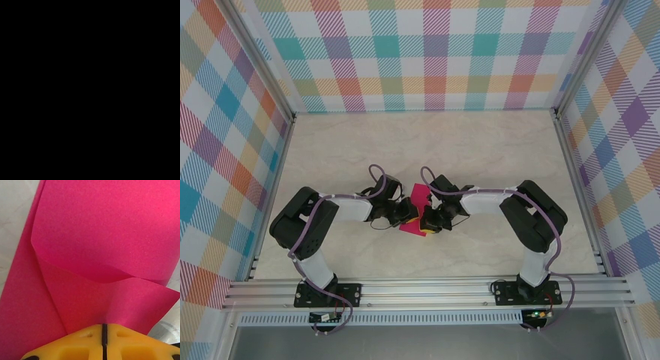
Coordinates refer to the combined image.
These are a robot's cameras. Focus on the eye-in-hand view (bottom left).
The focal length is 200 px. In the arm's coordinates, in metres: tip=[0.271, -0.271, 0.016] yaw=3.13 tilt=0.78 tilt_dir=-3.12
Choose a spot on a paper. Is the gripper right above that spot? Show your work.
Paper: at (120, 212)
Going straight down, the gripper lands at: (100, 331)
Error right in the image ≈ 0.009 m
Error up in the image ≈ 0.054 m
Image right, in the arm's axes = (cos(yaw), sin(yaw)) = (cos(3.13), sin(3.13)) = (-1.000, 0.012)
Image up, in the arm's axes = (-sin(yaw), cos(yaw)) = (-0.012, -1.000)
Move = error right × image right + error up × image up = 0.009 × (-1.000, 0.012) + 0.054 × (-0.012, -1.000) = (-0.010, -0.054) m
Target = tip + move = (0.271, -0.271) + (-0.010, -0.054) = (0.261, -0.325) m
Length of the move = √((-0.010)² + (-0.054)²) = 0.055 m
Lined up (within 0.02 m)? 0.055 ≥ 0.02, so no
